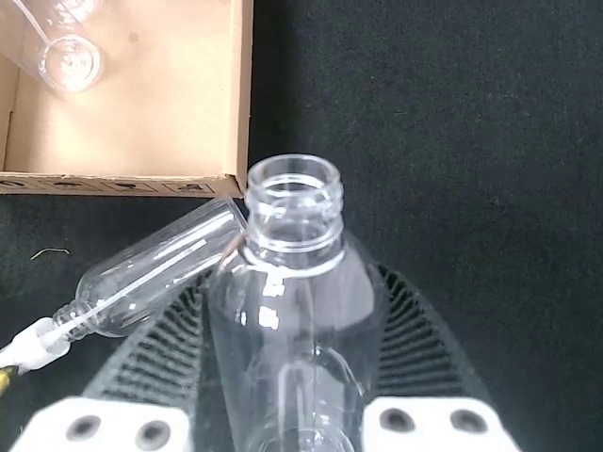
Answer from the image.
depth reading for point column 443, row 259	0.250m
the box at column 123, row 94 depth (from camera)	0.274m
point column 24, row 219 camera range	0.260m
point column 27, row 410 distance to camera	0.241m
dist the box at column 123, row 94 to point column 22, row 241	0.109m
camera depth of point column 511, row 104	0.266m
